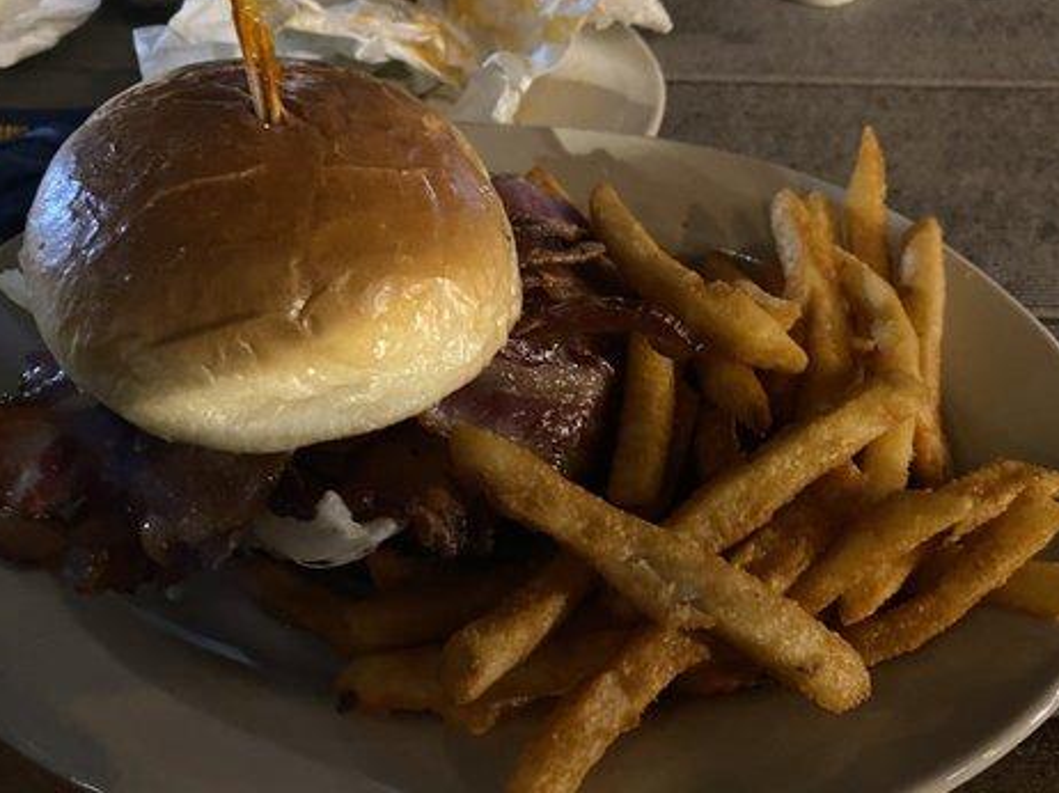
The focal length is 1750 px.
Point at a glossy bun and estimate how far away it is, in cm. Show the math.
Pixel: (269, 260)
Edge pixels: (21, 255), (516, 269)
Span in the image = √((516 - 21)² + (269 - 255)²) = 495 px
True span ≈ 11.0 cm
Depth = focal length · true span / span in the image = 1750 · 11.0 / 495 = 38.9 cm
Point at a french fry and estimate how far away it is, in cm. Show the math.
Pixel: (668, 569)
Edge pixels: (452, 441), (865, 693)
Span in the image = √((865 - 452)² + (693 - 441)²) = 484 px
True span ≈ 10.0 cm
Depth = focal length · true span / span in the image = 1750 · 10.0 / 484 = 36.2 cm
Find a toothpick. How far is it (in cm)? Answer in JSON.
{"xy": [253, 40], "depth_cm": 38.5}
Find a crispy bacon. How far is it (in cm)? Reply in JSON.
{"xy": [390, 473], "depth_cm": 40.5}
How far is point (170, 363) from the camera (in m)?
0.377
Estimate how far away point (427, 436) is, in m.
0.409
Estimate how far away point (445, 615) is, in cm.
39.1
